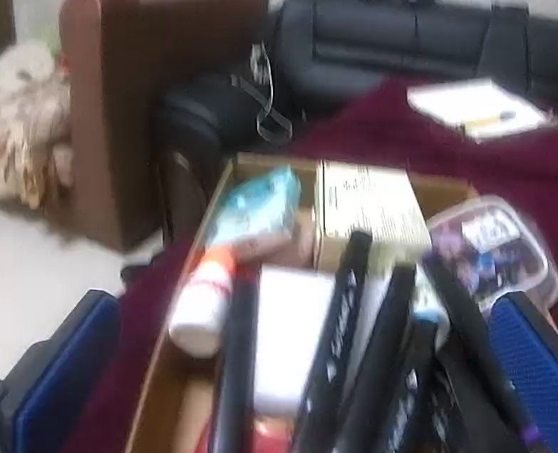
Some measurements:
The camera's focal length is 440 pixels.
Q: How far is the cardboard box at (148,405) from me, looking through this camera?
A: 181 millimeters
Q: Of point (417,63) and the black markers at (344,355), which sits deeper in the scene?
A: point (417,63)
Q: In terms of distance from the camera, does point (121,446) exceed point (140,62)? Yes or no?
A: no
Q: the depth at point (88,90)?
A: 1197 millimeters
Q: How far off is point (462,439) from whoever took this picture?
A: 144 millimeters
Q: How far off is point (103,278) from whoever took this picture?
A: 1448 millimeters
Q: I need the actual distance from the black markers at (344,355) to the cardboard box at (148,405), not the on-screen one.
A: 90 millimeters
